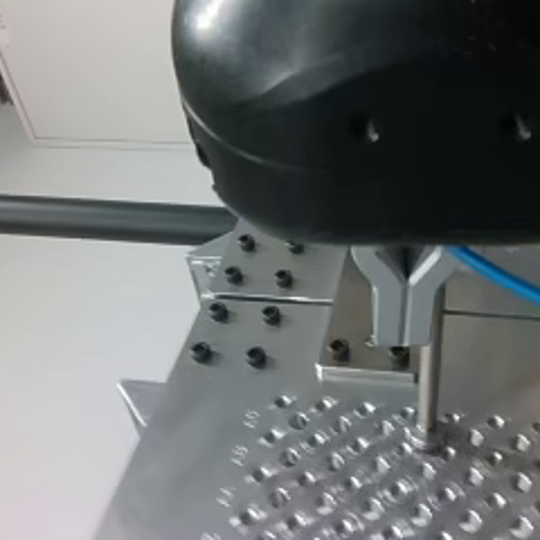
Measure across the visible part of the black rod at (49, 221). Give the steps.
Real size ~ 2.7 cm
Edge pixels: (48, 235), (51, 199)
Size in the image = sqrt((51 - 48)**2 + (235 - 199)**2) = 36 px
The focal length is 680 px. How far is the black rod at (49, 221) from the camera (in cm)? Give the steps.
Distance from the camera = focal length * real size / size in the image = 680 * 2.7 / 36 = 51.0 cm
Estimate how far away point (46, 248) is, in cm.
153.1
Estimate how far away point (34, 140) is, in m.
1.827
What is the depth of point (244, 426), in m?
0.323
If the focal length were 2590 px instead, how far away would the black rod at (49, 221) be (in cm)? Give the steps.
Distance from the camera = focal length * real size / size in the image = 2590 * 2.7 / 36 = 194.3 cm
